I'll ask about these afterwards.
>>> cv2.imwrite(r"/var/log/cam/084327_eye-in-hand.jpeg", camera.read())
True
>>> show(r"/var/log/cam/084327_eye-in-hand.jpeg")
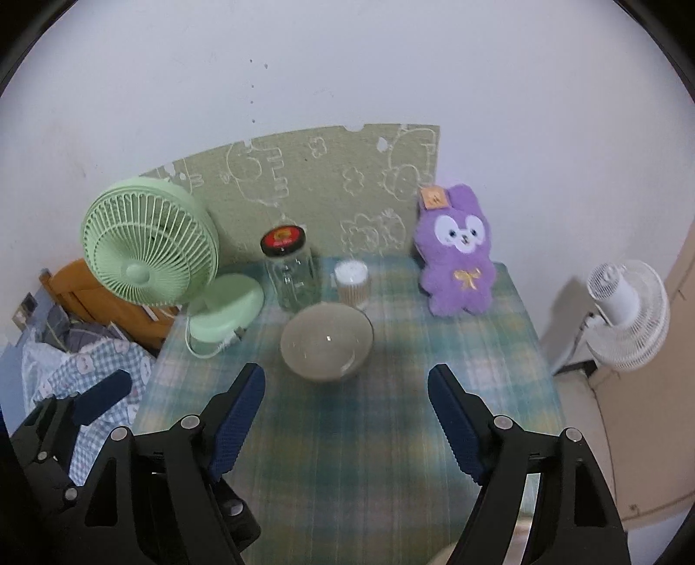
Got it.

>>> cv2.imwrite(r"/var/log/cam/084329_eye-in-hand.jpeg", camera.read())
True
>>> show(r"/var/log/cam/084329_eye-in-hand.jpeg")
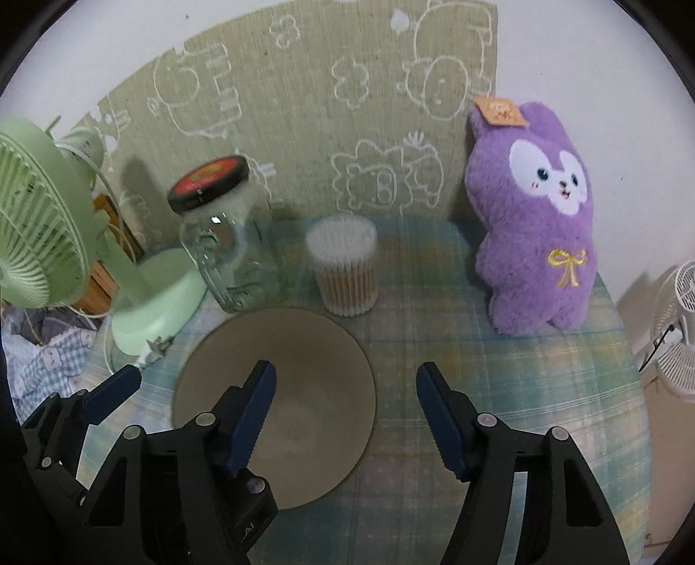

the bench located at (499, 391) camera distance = 7.1 inches
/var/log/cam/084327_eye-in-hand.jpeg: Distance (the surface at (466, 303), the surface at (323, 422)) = 11.6 inches
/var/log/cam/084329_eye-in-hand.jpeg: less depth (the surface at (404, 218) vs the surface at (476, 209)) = The surface at (476, 209)
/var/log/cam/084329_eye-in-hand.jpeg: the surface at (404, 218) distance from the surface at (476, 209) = 4.2 inches
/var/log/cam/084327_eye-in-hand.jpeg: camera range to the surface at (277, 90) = 12.5 inches
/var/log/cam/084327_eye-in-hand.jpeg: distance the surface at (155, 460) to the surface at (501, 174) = 22.1 inches
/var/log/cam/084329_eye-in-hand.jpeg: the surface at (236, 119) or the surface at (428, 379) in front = The surface at (428, 379)
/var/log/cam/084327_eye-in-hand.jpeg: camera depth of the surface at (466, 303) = 16.4 inches
